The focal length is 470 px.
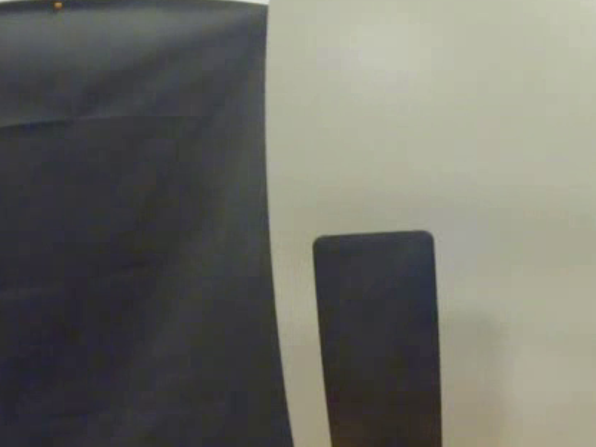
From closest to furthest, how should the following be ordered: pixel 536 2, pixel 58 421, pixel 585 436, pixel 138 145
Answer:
pixel 585 436 < pixel 536 2 < pixel 58 421 < pixel 138 145

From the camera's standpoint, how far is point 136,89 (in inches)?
24.64

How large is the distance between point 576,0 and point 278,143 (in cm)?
15.1

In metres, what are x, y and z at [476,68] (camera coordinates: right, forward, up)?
(0.067, 0.168, 0.074)

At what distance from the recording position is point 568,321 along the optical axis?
14.4 centimetres

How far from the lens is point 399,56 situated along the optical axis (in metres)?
0.18

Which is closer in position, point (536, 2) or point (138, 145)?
point (536, 2)

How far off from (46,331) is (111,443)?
0.19 meters

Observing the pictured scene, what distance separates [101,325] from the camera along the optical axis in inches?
21.70

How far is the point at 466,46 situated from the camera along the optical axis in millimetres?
170

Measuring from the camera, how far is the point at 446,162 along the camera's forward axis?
0.17 meters

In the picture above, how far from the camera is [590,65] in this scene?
0.15 m

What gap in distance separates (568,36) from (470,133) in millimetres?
70

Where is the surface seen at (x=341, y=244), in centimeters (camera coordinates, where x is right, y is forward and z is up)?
(1.1, 11.9, -0.6)

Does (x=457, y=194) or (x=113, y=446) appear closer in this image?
(x=457, y=194)

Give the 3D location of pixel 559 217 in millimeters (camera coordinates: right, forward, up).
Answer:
(95, 152, 6)

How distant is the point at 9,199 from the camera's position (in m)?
0.51

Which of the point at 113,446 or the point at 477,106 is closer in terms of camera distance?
the point at 477,106

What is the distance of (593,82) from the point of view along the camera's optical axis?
15.2 cm

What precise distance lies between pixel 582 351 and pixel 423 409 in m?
0.08

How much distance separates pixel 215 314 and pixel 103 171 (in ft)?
0.90

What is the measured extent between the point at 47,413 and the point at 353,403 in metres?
0.54

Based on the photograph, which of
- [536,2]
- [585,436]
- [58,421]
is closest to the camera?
[585,436]
